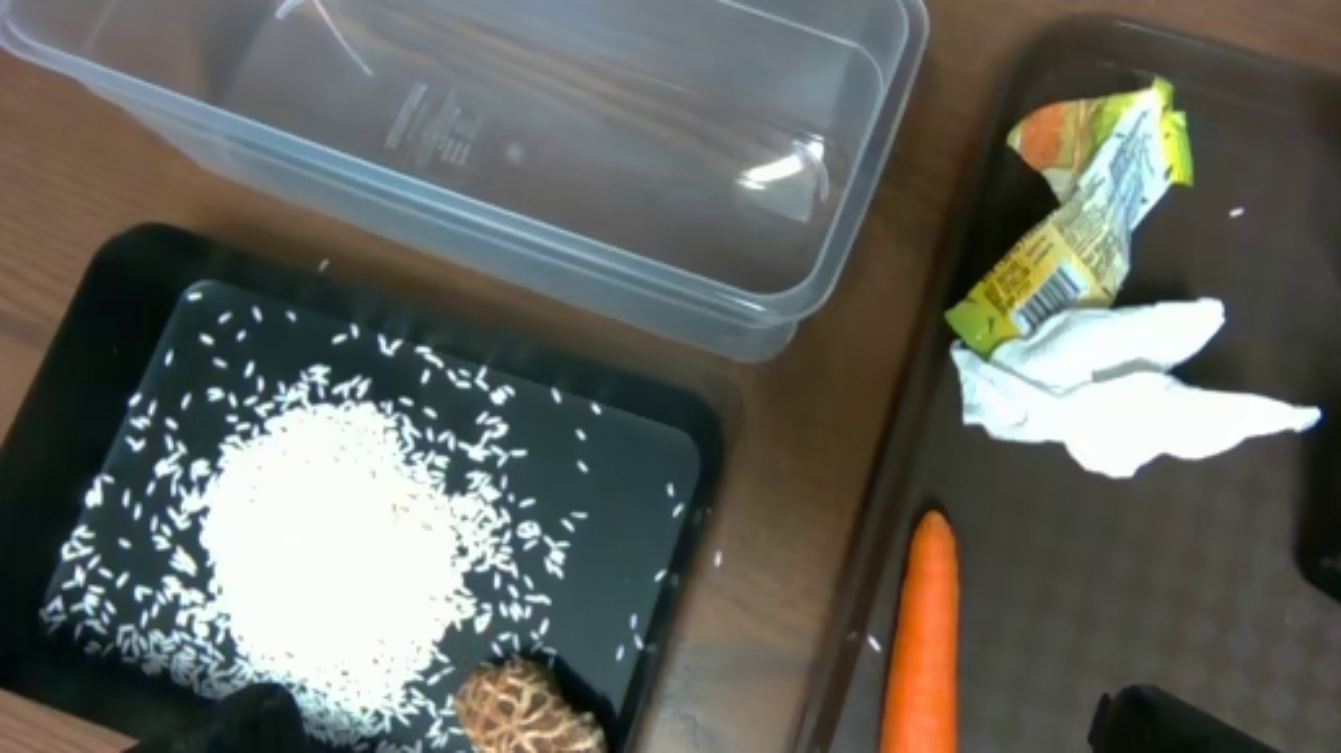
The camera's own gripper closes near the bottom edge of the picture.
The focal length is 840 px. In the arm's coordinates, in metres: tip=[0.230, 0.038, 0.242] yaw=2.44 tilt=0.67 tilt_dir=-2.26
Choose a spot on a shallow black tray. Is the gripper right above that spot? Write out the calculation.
Shallow black tray: at (27, 485)
Going straight down, the gripper lands at: (709, 646)
Error right in the picture ≈ -0.277 m
Error up in the picture ≈ 0.061 m
Picture right, in the arm's axes = (cos(yaw), sin(yaw)) = (cos(2.44), sin(2.44)) = (-0.764, 0.645)
Picture up, in the arm's axes = (-sin(yaw), cos(yaw)) = (-0.645, -0.764)
Move = error right × picture right + error up × picture up = -0.277 × (-0.764, 0.645) + 0.061 × (-0.645, -0.764) = (0.172, -0.225) m
New position = tip + move = (0.230, 0.038) + (0.172, -0.225) = (0.402, -0.187) m
Distance to move = √(0.172² + (-0.225)²) = 0.283 m
Lined up (within 0.02 m)? 0.283 ≥ 0.02, so no
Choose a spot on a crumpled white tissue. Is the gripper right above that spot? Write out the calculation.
Crumpled white tissue: at (1114, 392)
Going straight down, the gripper lands at: (709, 646)
Error right in the picture ≈ 0.154 m
Error up in the picture ≈ 0.098 m
Picture right, in the arm's axes = (cos(yaw), sin(yaw)) = (cos(2.44), sin(2.44)) = (-0.764, 0.645)
Picture up, in the arm's axes = (-sin(yaw), cos(yaw)) = (-0.645, -0.764)
Move = error right × picture right + error up × picture up = 0.154 × (-0.764, 0.645) + 0.098 × (-0.645, -0.764) = (-0.181, 0.024) m
New position = tip + move = (0.230, 0.038) + (-0.181, 0.024) = (0.049, 0.062) m
Distance to move = √((-0.181)² + 0.024²) = 0.183 m
Lined up (within 0.02 m)? 0.183 ≥ 0.02, so no
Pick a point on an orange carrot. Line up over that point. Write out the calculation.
Orange carrot: at (922, 705)
Going straight down, the gripper lands at: (709, 646)
Error right in the picture ≈ 0.080 m
Error up in the picture ≈ -0.019 m
Picture right, in the arm's axes = (cos(yaw), sin(yaw)) = (cos(2.44), sin(2.44)) = (-0.764, 0.645)
Picture up, in the arm's axes = (-sin(yaw), cos(yaw)) = (-0.645, -0.764)
Move = error right × picture right + error up × picture up = 0.080 × (-0.764, 0.645) + (-0.019) × (-0.645, -0.764) = (-0.049, 0.066) m
New position = tip + move = (0.230, 0.038) + (-0.049, 0.066) = (0.181, 0.104) m
Distance to move = √((-0.049)² + 0.066²) = 0.082 m
Lined up before moving (within 0.02 m)? 0.082 ≥ 0.02, so no
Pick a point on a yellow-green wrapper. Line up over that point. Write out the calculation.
Yellow-green wrapper: at (1083, 200)
Going straight down, the gripper lands at: (709, 646)
Error right in the picture ≈ 0.144 m
Error up in the picture ≈ 0.171 m
Picture right, in the arm's axes = (cos(yaw), sin(yaw)) = (cos(2.44), sin(2.44)) = (-0.764, 0.645)
Picture up, in the arm's axes = (-sin(yaw), cos(yaw)) = (-0.645, -0.764)
Move = error right × picture right + error up × picture up = 0.144 × (-0.764, 0.645) + 0.171 × (-0.645, -0.764) = (-0.220, -0.038) m
New position = tip + move = (0.230, 0.038) + (-0.220, -0.038) = (0.010, 0.000) m
Distance to move = √((-0.220)² + (-0.038)²) = 0.223 m
Lined up before moving (within 0.02 m)? 0.223 ≥ 0.02, so no
